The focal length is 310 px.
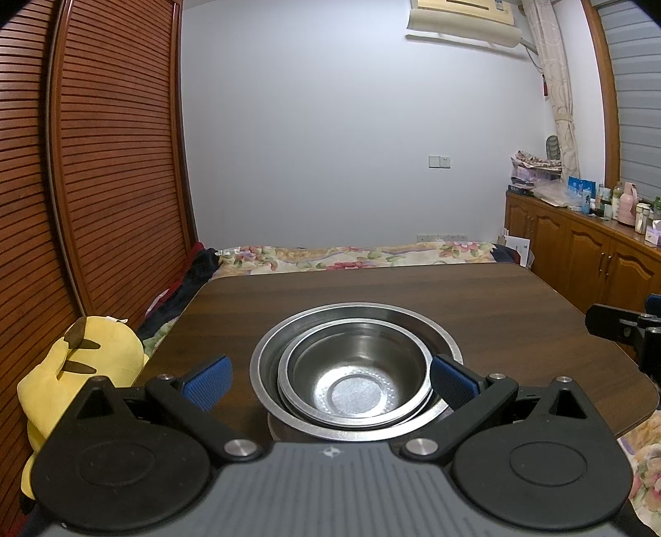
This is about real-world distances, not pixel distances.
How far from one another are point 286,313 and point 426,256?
106.9 centimetres

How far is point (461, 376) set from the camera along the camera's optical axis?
115 mm

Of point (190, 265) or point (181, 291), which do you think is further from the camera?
point (190, 265)

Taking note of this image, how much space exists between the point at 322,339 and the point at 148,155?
1.047 metres

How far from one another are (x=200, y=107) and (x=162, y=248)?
143.2cm

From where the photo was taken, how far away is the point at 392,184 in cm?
208.1

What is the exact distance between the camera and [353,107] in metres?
1.857

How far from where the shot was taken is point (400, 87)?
178.7 cm

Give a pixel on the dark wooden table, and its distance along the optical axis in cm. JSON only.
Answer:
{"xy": [412, 289], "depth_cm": 51.7}

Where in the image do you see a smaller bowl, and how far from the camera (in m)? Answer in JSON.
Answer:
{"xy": [355, 372], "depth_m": 0.296}

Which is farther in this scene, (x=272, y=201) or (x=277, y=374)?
(x=272, y=201)

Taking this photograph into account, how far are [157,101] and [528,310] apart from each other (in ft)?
4.422

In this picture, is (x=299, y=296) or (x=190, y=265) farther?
(x=190, y=265)

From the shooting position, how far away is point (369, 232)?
87.61 inches

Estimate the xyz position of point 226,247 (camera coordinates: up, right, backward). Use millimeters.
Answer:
(314, -836, -2269)

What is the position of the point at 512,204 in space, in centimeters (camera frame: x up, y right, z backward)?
(62.9, 133.9, -199.7)

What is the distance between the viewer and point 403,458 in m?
0.059

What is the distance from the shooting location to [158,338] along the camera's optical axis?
2.479ft

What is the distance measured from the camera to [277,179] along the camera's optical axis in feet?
6.772
